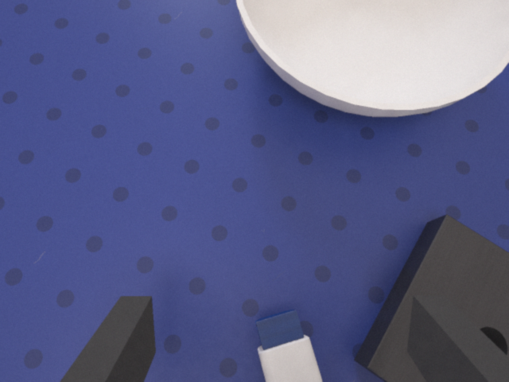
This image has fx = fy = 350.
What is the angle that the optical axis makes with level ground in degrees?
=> 73
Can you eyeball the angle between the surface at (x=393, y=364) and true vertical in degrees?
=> 90
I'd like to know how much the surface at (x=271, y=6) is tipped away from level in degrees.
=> 38
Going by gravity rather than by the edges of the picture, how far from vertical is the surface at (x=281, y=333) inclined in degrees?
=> 90
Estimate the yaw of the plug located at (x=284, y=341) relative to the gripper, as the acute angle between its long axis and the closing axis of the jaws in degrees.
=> 74
